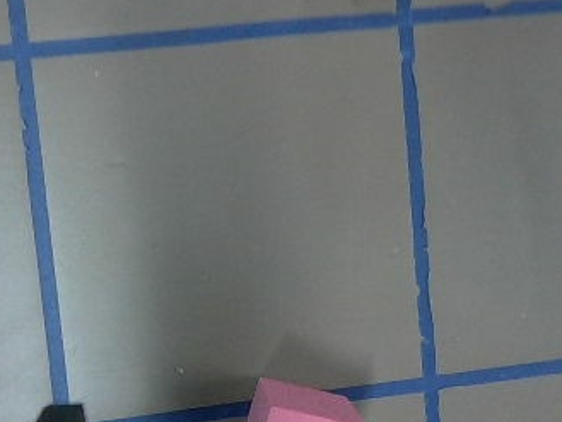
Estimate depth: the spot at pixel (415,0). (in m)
I'd estimate 0.508 m.
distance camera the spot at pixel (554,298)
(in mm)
It's roughly 533 mm from the lens.
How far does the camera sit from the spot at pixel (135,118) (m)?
That's 0.487 m.
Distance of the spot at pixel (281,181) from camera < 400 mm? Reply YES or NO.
NO
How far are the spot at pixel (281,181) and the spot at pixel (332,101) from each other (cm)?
Somewhere around 6.0 cm.
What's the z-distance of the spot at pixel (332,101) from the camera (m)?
0.503 m, roughly.
